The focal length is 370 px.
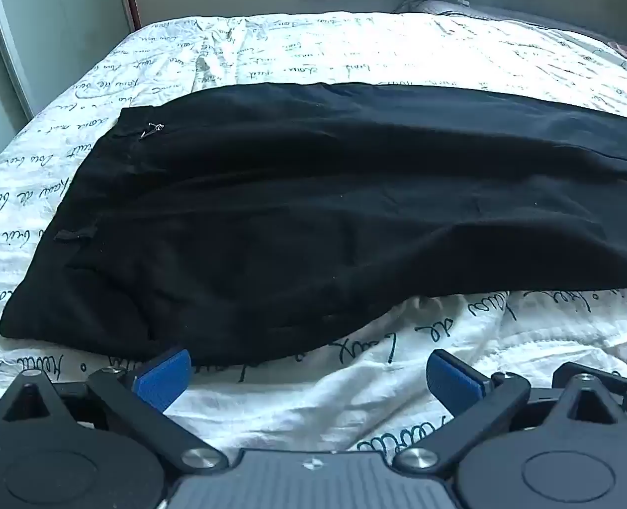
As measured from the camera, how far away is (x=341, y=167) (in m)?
0.288

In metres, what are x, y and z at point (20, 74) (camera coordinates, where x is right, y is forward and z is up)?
(-0.739, 0.631, 0.462)

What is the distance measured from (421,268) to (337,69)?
36.7 cm

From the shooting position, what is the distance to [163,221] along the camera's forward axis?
0.810 ft

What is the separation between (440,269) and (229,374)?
4.86 inches

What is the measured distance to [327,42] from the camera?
1.799 ft

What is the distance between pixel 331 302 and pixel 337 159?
0.147 metres

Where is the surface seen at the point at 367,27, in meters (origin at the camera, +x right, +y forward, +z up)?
(0.103, 0.606, 0.433)

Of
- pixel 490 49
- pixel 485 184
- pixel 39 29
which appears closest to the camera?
pixel 485 184

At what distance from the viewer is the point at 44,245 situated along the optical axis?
24.3 centimetres

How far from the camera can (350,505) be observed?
0.049m

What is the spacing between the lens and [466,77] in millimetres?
443

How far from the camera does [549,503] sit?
4.1 centimetres

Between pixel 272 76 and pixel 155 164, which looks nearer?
pixel 155 164

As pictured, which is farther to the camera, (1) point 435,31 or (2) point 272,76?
(1) point 435,31

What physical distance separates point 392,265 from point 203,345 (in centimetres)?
10.5

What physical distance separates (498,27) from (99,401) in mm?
941

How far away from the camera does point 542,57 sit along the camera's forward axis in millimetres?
551

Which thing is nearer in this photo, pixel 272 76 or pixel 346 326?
pixel 346 326

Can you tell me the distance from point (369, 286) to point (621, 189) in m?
0.305

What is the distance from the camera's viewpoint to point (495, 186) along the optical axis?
0.895 ft

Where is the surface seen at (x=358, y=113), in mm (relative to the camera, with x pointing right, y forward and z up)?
(41, 325, 131)

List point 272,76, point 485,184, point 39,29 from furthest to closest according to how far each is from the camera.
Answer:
point 39,29
point 272,76
point 485,184
